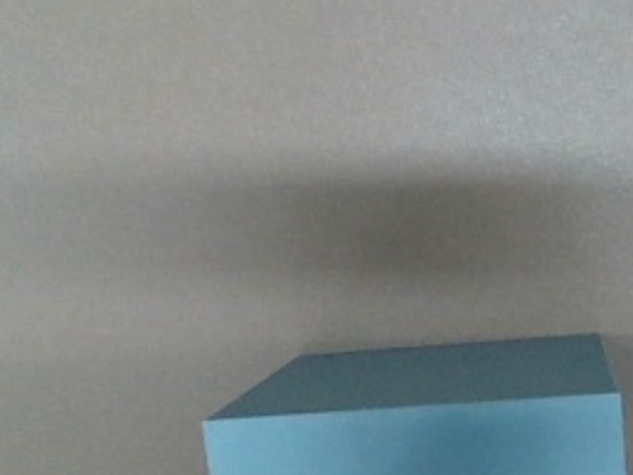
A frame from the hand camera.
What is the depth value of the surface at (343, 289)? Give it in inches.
11.0 inches
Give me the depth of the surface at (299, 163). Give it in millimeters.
282 millimeters
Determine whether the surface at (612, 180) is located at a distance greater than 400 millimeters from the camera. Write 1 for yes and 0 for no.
0
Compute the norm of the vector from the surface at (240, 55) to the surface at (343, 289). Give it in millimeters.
72 millimeters
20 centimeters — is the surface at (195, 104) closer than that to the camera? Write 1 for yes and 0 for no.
0
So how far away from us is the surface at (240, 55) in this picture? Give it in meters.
0.285 meters
